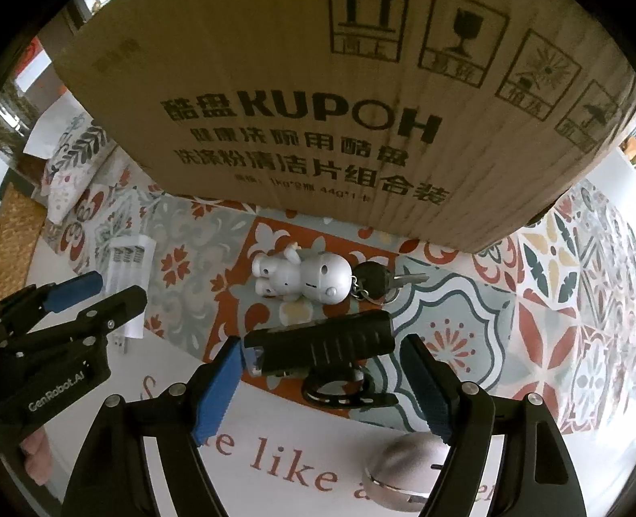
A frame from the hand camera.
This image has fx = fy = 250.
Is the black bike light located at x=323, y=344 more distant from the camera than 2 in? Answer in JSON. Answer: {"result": true}
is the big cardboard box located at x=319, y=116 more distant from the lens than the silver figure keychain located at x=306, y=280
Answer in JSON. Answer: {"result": false}
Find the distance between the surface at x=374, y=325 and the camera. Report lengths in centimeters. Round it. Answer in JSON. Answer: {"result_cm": 10}
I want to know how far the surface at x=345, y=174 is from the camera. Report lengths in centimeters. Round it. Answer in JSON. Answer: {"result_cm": 10}
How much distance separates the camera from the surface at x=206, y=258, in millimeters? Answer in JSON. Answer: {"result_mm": 152}
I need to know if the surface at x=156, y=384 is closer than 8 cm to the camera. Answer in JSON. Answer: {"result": false}
